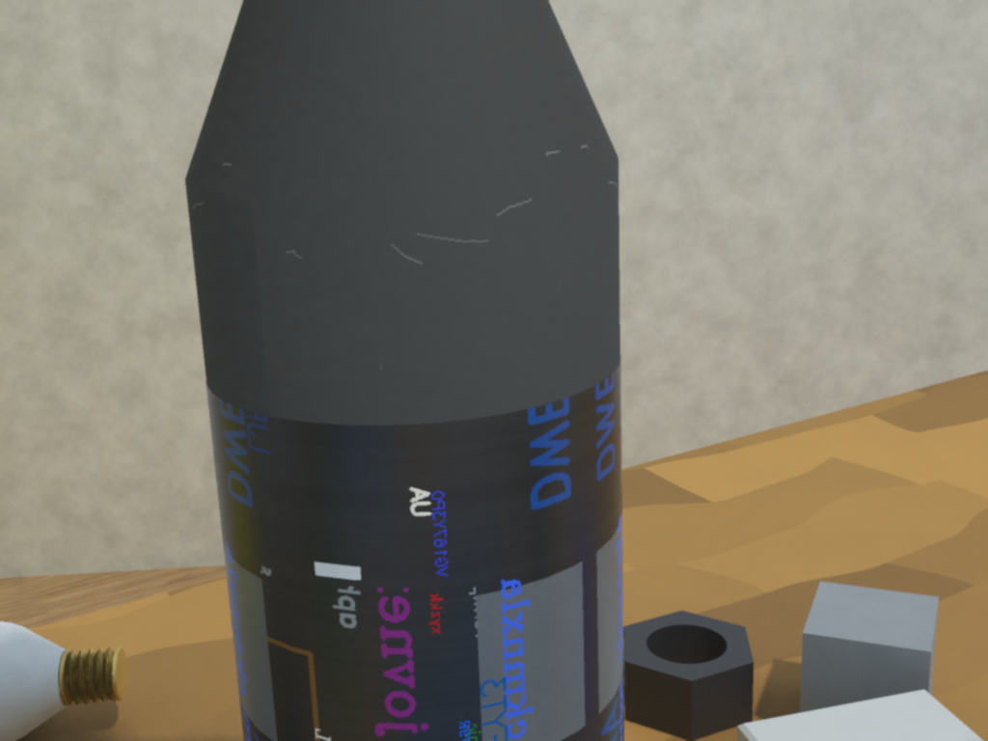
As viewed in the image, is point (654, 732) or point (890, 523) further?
point (890, 523)

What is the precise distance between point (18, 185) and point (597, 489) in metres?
2.371

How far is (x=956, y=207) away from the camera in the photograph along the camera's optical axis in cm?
248.9

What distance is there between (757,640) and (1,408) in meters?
2.323

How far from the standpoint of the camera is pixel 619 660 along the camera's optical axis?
0.238 meters

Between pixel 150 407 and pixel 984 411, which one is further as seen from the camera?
pixel 150 407

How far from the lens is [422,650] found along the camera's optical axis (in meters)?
0.207

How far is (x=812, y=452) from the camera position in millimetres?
602

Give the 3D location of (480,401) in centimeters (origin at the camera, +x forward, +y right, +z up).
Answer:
(19.7, -0.2, -0.5)

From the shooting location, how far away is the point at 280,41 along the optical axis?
194 millimetres

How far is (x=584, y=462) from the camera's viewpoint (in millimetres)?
213

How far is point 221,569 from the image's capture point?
2592 mm

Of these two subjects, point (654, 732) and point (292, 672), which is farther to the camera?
point (654, 732)

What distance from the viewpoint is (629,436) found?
258.4 centimetres

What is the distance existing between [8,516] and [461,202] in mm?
2585

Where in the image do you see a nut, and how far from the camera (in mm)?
(687, 688), 368 mm

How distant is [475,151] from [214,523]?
2.488m

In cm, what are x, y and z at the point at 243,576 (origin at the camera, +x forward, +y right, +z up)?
(22.0, -4.4, -3.6)
